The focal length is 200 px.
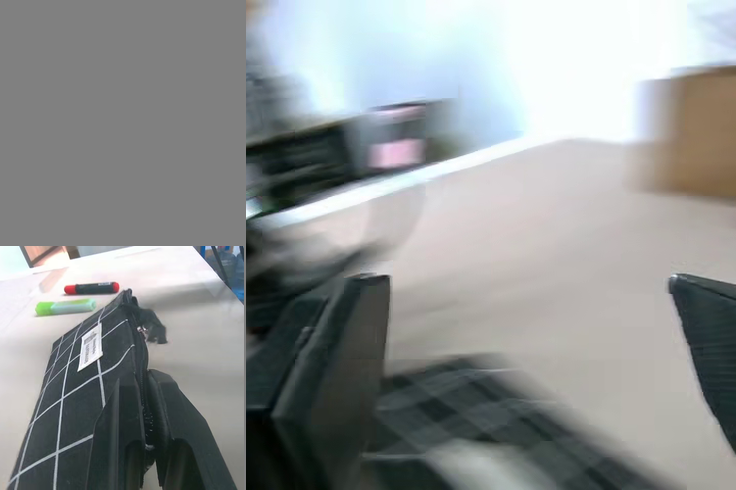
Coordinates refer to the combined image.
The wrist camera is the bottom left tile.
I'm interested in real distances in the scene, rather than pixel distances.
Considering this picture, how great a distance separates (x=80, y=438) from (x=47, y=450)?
34mm

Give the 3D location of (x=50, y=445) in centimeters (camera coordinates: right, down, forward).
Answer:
(-4.9, 5.4, 13.7)

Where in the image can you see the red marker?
(90, 288)

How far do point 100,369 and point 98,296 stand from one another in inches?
12.53

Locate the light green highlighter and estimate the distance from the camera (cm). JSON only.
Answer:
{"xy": [65, 306], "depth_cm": 38.9}

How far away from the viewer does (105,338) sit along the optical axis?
0.535ft

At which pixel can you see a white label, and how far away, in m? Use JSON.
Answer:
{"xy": [89, 345], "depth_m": 0.181}

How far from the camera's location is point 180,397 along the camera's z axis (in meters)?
0.071

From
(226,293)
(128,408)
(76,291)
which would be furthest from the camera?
(76,291)

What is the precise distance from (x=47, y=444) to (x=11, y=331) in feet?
1.137

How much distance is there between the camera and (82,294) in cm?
45.0

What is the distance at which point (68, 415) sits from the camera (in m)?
0.143

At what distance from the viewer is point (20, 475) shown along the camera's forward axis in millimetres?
153

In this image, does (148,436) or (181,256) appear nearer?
(148,436)

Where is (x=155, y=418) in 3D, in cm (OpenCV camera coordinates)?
(1.1, 1.7, 6.8)

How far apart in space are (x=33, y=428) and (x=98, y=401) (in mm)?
89

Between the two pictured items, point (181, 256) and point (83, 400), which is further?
point (181, 256)

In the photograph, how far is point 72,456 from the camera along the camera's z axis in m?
0.117

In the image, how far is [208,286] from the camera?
1.183 ft

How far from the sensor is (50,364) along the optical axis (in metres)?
0.267
